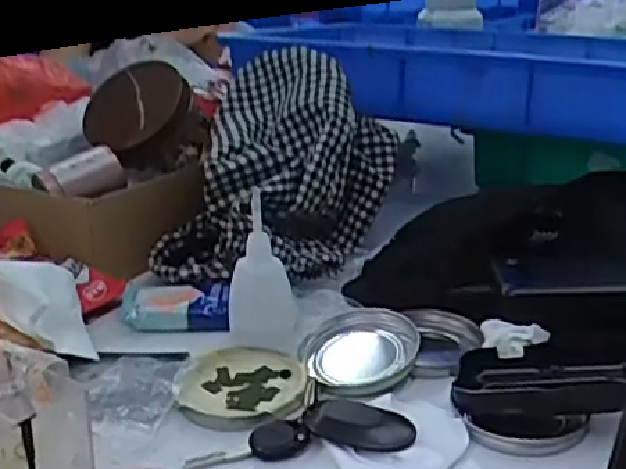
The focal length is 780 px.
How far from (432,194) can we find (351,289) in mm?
545

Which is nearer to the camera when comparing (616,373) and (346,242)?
(616,373)

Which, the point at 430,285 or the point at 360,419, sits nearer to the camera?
the point at 360,419

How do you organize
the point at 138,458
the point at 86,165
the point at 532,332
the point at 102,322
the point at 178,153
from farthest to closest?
1. the point at 178,153
2. the point at 86,165
3. the point at 102,322
4. the point at 532,332
5. the point at 138,458

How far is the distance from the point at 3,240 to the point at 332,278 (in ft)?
0.868

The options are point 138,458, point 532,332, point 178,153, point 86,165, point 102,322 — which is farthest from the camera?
point 178,153

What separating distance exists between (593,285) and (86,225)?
37.6 centimetres

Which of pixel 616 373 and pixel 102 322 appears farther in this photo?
pixel 102 322

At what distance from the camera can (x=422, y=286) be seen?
0.572m

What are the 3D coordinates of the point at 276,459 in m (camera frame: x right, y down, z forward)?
(-0.019, 0.121, 0.420)

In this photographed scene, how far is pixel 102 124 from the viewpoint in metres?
0.697

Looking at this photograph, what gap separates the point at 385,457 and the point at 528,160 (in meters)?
0.397

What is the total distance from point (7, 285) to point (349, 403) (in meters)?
0.229

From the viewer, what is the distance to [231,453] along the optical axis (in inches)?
16.81

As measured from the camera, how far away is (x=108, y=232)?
614 mm

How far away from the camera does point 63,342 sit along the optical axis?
1.666 feet

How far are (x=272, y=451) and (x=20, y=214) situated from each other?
32.4 centimetres

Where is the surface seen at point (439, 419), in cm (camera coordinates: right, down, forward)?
(7.3, 10.7, 44.8)

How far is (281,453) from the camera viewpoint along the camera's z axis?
1.392ft

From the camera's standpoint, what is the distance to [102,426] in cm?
44.9

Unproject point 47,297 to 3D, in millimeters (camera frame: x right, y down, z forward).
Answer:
(-173, 41, 519)

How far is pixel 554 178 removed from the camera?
752 millimetres

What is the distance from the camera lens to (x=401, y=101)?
77.1 centimetres
